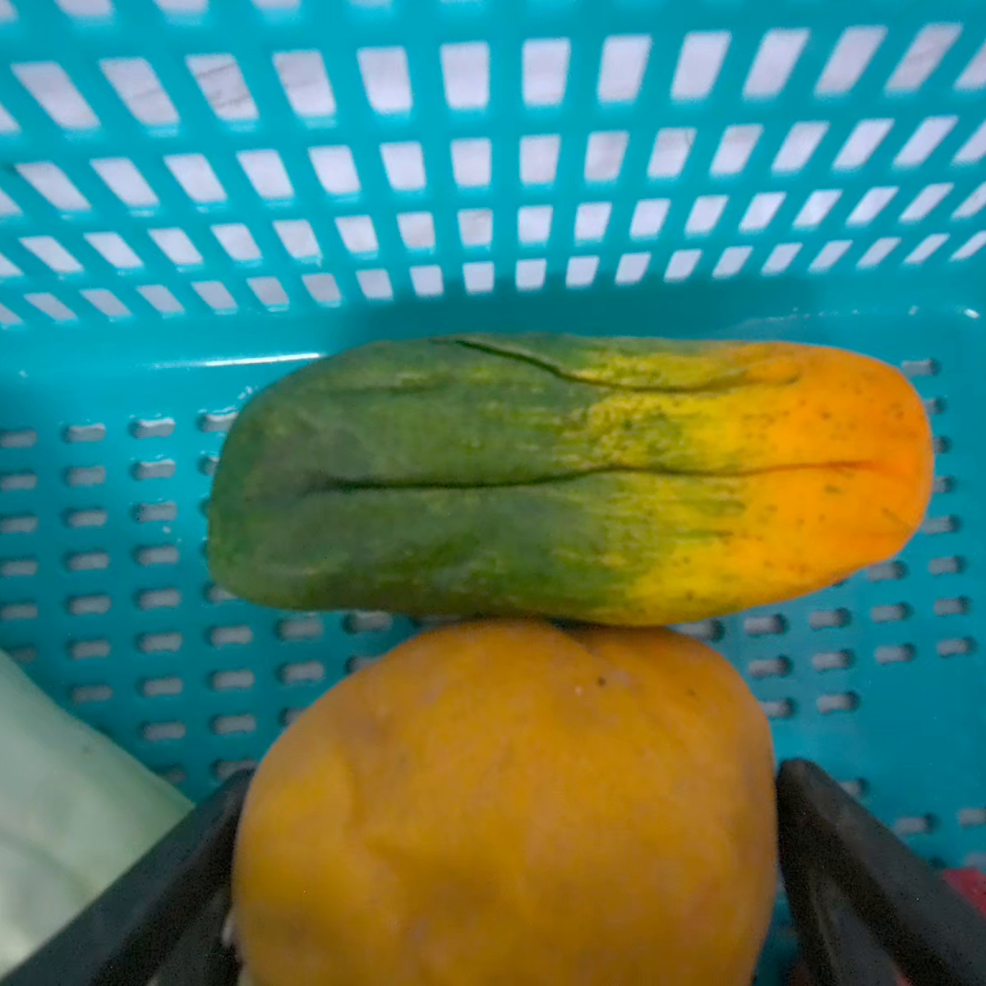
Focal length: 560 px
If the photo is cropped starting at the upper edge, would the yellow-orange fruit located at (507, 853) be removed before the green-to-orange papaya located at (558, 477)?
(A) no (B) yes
(A)
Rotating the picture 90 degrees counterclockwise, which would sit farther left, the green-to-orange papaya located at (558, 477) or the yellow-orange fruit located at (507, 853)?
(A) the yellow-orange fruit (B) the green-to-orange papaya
(B)
